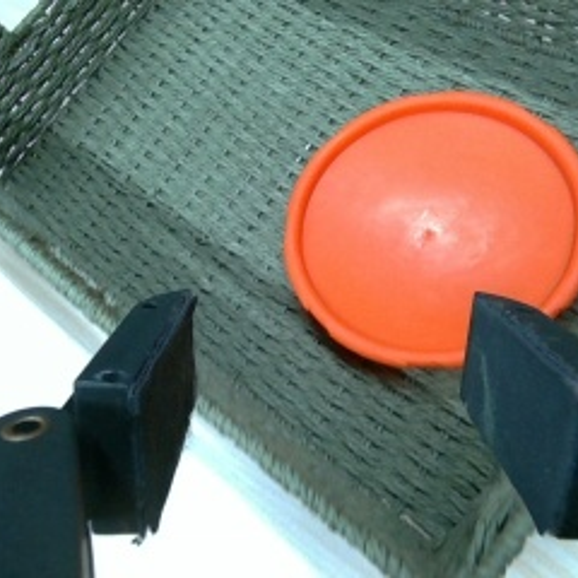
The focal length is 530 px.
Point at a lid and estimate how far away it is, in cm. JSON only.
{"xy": [439, 213], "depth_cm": 26.8}
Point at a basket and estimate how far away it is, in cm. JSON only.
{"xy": [121, 126], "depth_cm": 37.3}
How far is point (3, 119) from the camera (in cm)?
35.9
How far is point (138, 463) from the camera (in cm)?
7.0
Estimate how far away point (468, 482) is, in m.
0.241
